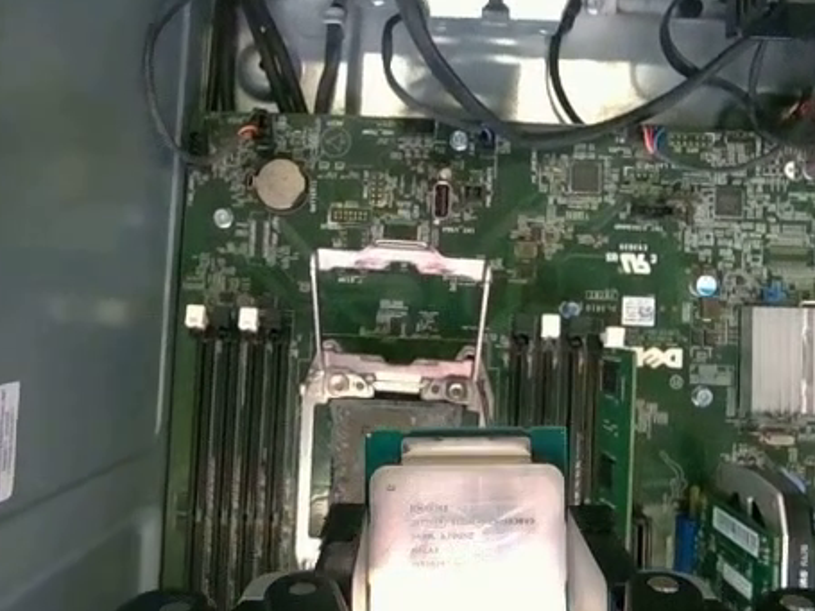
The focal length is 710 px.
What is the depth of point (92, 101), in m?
0.22
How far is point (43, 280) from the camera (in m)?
0.19
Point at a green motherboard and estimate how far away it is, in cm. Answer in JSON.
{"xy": [652, 282], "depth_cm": 28.4}
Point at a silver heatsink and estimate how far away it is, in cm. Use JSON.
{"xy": [803, 353], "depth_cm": 27.0}
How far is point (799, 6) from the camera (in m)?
0.22
